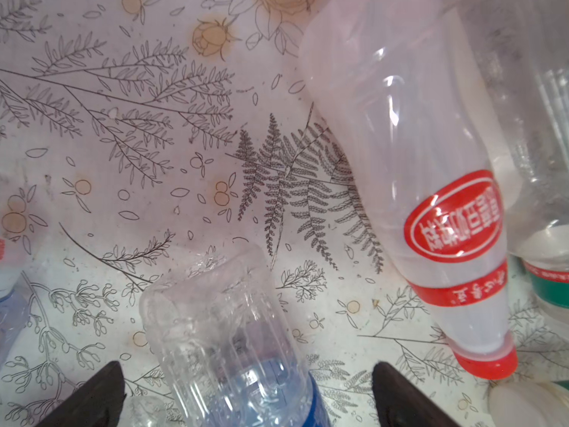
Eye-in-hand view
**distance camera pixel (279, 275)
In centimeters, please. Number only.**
15.9

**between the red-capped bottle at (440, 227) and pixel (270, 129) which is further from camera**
pixel (270, 129)

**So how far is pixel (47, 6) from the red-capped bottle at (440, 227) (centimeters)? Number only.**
22.2

